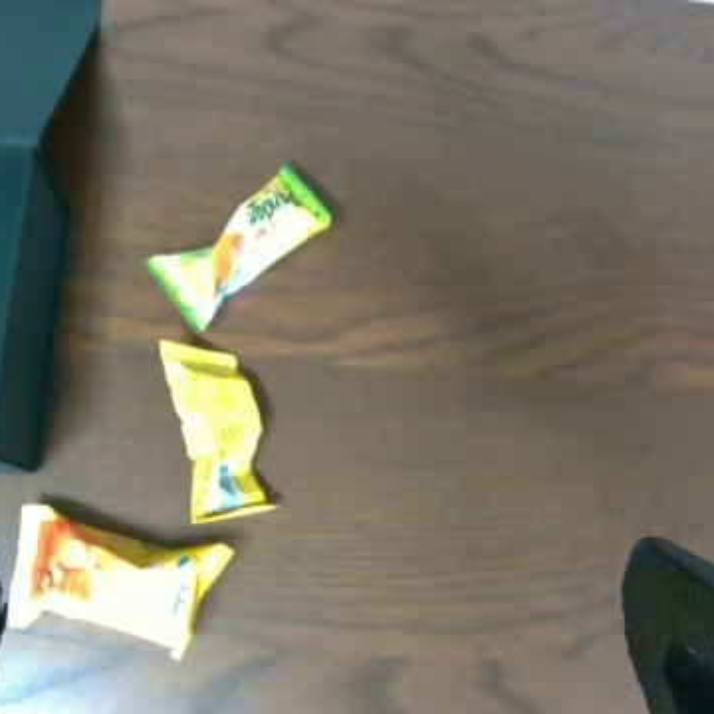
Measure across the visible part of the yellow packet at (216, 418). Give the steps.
Real size ≈ 10.5 cm
Edges: (203, 350), (235, 515)
Apparent size = sqrt((235 - 203)^2 + (515 - 350)^2) = 168 px
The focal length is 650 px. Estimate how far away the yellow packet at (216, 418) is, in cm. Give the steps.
Distance from the camera = focal length * real size / apparent size = 650 * 10.5 / 168 = 40.6 cm
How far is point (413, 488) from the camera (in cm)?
41.4
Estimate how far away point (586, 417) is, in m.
0.439
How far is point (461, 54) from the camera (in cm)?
51.6
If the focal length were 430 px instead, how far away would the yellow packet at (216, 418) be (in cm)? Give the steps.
Distance from the camera = focal length * real size / apparent size = 430 * 10.5 / 168 = 26.9 cm
